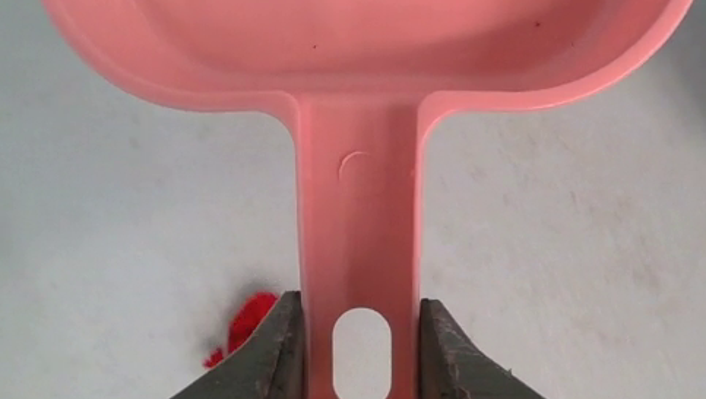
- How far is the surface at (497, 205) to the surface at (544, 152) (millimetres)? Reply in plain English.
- Measured point to point, the surface at (497, 205) and the surface at (544, 152) are 37 mm apart.
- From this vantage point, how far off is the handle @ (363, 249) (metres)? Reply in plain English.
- The depth of the handle @ (363, 249) is 0.128 m.
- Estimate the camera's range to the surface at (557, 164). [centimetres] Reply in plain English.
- Seen from the camera, the surface at (557, 164) lies at a depth of 32.3 cm.
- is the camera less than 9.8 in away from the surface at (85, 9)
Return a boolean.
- true
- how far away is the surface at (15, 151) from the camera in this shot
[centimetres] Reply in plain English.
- The distance from the camera to the surface at (15, 151) is 31.3 cm.
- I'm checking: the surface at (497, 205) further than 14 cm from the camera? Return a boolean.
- true
